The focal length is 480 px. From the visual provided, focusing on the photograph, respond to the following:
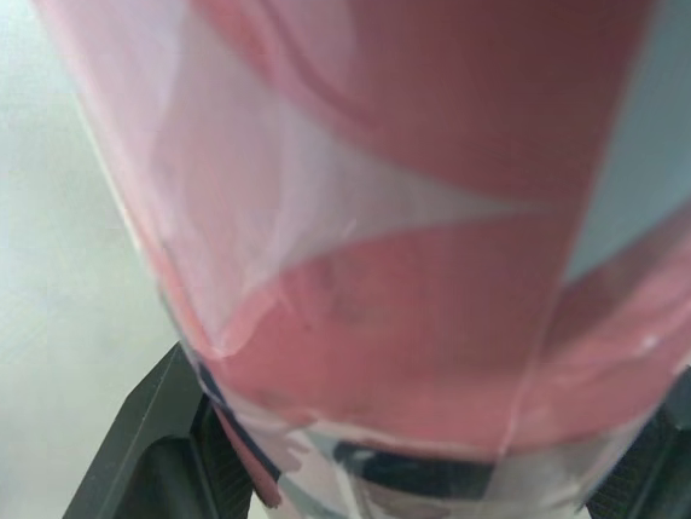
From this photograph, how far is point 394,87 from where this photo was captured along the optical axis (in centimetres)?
6.3

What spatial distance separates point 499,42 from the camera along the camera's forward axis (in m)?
0.06

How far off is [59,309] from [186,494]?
0.07 m

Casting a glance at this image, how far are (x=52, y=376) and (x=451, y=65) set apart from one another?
117 millimetres

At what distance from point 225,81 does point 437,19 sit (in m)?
0.03

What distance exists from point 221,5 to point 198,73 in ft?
0.03

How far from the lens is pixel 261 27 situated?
6.4cm

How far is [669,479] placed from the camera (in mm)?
59

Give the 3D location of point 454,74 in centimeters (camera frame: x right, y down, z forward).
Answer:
(1.5, -2.5, 6.3)

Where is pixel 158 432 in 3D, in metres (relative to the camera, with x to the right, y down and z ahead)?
(-0.024, 0.022, 0.061)

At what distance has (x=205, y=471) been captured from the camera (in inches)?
2.53

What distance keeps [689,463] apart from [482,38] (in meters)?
0.06

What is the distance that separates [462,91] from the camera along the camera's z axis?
6.4 centimetres

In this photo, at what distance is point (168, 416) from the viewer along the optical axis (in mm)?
63

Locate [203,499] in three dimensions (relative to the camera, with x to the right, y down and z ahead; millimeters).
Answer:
(-19, 33, 65)

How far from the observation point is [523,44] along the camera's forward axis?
65 mm

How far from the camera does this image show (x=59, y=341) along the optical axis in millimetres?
118
